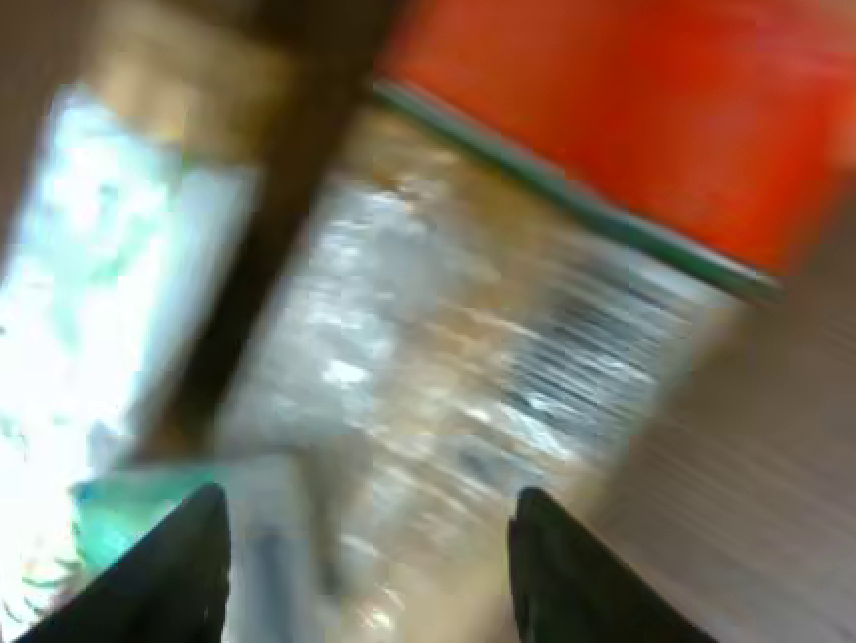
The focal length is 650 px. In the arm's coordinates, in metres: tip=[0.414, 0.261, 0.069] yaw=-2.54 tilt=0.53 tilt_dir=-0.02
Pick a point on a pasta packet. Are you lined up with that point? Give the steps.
Pasta packet: at (533, 326)
Spot straight below the gripper: (460, 423)
Offset right in the picture: about 0.013 m
Offset up in the picture: about 0.021 m
Picture right, in the arm's axes = (cos(yaw), sin(yaw)) = (cos(-2.54), sin(-2.54)) = (-0.824, -0.566)
Picture up, in the arm's axes = (-sin(yaw), cos(yaw)) = (0.566, -0.824)
Move = offset right * picture right + offset up * picture up = 0.013 * (-0.824, -0.566) + 0.021 * (0.566, -0.824) = (0.001, -0.025) m
Goal = tip + move = (0.414, 0.261) + (0.001, -0.025) = (0.415, 0.236) m
Distance to move = sqrt(0.001^2 + (-0.025)^2) = 0.025 m
Lined up (within 0.02 m)? 0.025 >= 0.02, so no
